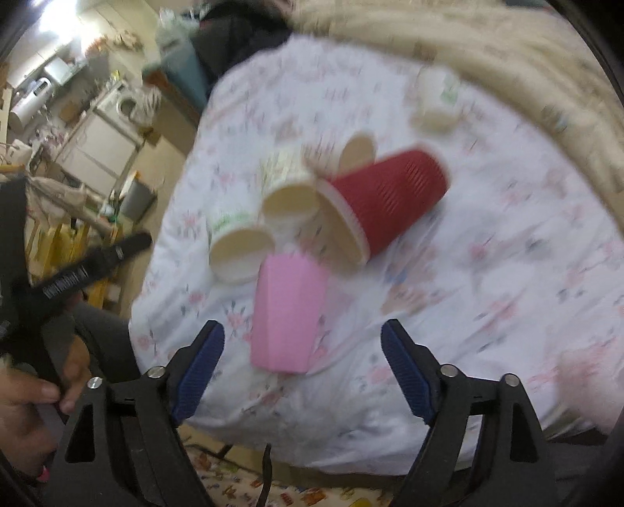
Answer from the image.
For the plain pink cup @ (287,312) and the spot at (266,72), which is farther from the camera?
the spot at (266,72)
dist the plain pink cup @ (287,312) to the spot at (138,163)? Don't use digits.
two hundred fifty-seven centimetres
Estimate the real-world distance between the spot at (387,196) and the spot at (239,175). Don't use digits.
twenty-six centimetres
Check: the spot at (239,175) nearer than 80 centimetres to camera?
yes
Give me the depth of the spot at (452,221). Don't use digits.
twenty-one centimetres
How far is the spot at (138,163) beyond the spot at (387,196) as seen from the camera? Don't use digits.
one hundred seventy centimetres
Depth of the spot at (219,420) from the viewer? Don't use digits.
twenty-one centimetres
